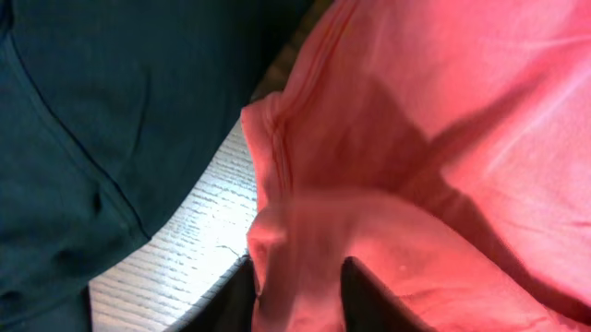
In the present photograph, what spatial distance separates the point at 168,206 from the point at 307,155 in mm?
85

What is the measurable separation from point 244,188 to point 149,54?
0.087 metres

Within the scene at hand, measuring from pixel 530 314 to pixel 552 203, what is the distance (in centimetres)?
7.7

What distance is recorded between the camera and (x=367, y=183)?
17.7 cm

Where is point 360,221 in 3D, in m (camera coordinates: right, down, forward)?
(0.034, 0.030, 0.161)

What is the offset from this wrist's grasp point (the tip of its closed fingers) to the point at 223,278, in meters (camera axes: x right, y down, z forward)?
(-0.047, 0.039, 0.097)

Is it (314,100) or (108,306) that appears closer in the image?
(314,100)

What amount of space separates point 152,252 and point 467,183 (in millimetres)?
198

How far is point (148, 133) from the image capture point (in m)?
0.162

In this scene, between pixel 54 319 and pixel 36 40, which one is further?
pixel 54 319

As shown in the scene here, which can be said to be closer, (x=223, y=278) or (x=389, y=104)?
(x=389, y=104)

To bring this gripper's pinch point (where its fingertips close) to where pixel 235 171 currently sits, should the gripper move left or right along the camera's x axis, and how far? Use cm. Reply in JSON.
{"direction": "left", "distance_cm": 3.6}

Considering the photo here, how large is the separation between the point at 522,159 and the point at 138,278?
251 mm

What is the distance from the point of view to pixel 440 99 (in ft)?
0.560

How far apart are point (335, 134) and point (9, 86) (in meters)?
0.164

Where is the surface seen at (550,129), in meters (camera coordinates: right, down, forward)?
(0.153, -0.022, 0.179)

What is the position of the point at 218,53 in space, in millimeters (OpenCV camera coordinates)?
(-41, -59, 155)

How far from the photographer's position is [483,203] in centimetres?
18.7

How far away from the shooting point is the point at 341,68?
162 mm

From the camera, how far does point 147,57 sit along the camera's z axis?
0.151m

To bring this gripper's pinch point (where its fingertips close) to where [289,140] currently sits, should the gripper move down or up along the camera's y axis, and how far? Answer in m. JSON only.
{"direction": "up", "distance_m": 0.048}

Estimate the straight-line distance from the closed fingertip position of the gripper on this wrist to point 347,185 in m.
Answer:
0.088

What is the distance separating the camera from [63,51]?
0.143m

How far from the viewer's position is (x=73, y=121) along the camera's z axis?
150mm

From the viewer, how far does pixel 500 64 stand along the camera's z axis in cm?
16.8
